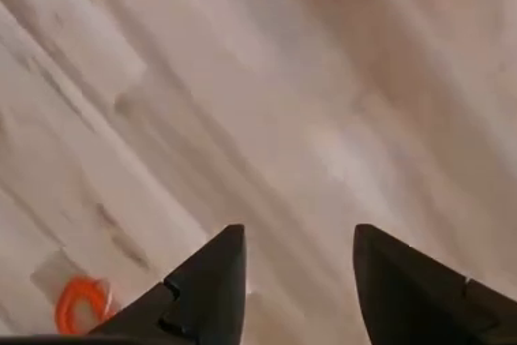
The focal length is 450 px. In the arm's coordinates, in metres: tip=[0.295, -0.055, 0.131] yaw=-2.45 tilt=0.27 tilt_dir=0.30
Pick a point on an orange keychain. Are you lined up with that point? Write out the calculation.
Orange keychain: at (82, 306)
Spot straight below the gripper: (348, 136)
Error right in the picture ≈ -0.178 m
Error up in the picture ≈ -0.130 m
Picture right, in the arm's axes = (cos(yaw), sin(yaw)) = (cos(-2.45), sin(-2.45)) = (-0.770, -0.638)
Picture up, in the arm's axes = (-sin(yaw), cos(yaw)) = (0.638, -0.770)
Move = error right · picture right + error up · picture up = -0.178 · (-0.770, -0.638) + (-0.130) · (0.638, -0.770) = (0.054, 0.214) m
Target = tip + move = (0.295, -0.055) + (0.054, 0.214) = (0.349, 0.159) m
Distance to move = √(0.054² + 0.214²) = 0.221 m
Lined up (within 0.02 m)? 0.221 ≥ 0.02, so no
